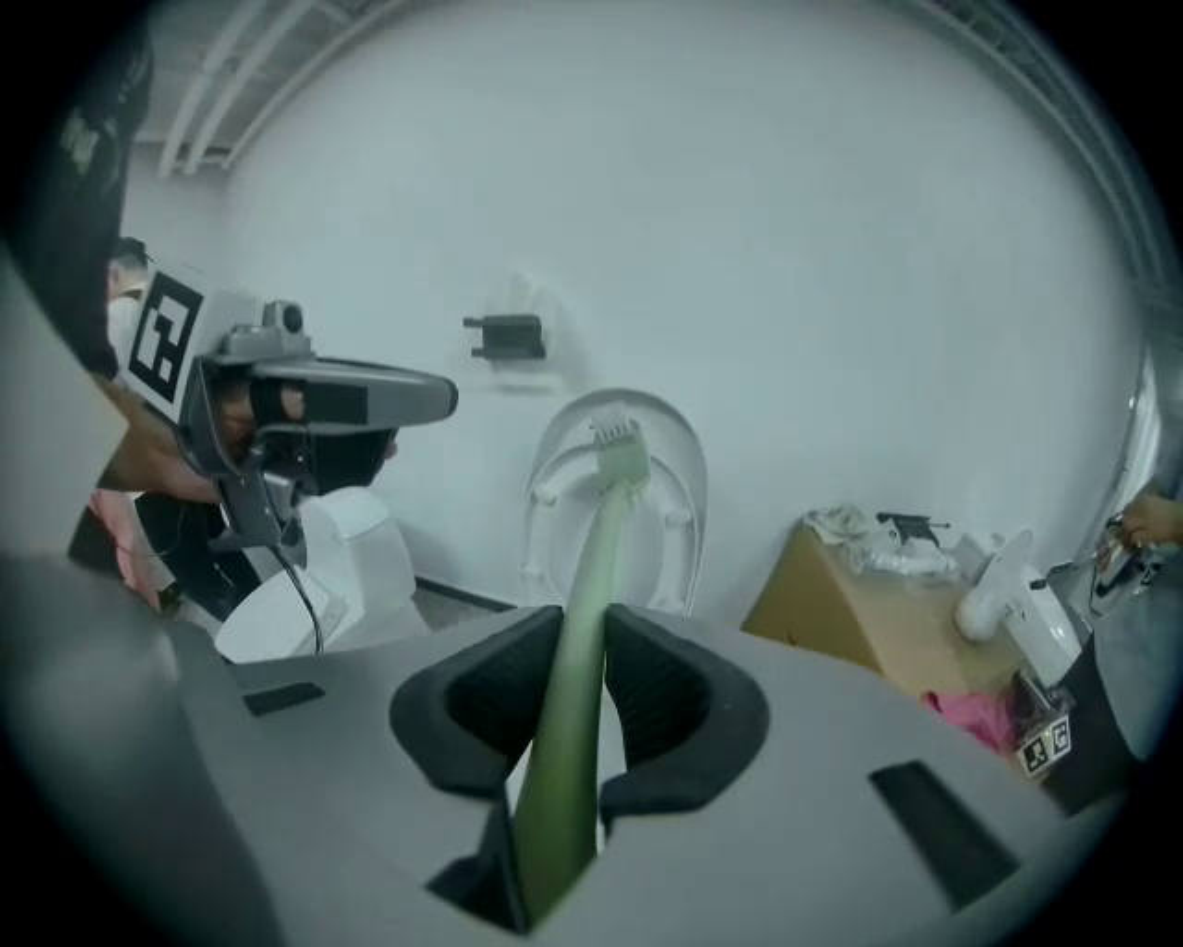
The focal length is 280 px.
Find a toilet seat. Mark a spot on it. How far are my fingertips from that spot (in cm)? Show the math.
Where the fingertips would meet: at (572, 599), depth ≈ 10.7 cm
Toilet seat: at (658, 553), depth ≈ 57.3 cm
Ahead = object depth - fingertip depth = 57.3 - 10.7 = 46.6 cm
Right of the fingertips ≈ 15.5 cm
Down from the fingertips ≈ 13.1 cm
Distance = √(ahead² + right² + down²) = √(46.6² + 15.5² + 13.1²) = 50.8 cm
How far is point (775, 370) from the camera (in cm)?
59.8
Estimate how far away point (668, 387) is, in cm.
67.1
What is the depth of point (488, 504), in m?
0.92
